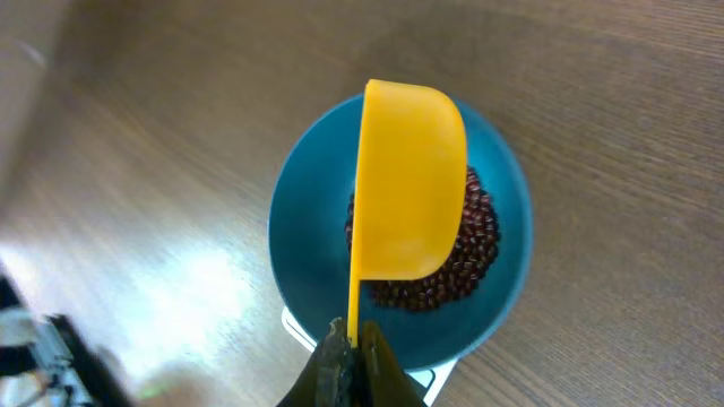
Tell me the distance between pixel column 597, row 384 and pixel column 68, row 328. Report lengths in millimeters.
I'd say 683 millimeters.

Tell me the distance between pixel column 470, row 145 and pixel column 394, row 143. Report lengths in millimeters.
I'd say 145 millimeters.

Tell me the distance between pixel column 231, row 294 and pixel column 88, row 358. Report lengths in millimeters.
I'd say 296 millimeters.

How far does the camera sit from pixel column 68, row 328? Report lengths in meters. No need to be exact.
0.56 meters or so.

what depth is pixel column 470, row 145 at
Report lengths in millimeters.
The camera is 232 millimeters from pixel column 470, row 145.

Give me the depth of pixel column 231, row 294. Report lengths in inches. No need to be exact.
Depth: 16 inches.

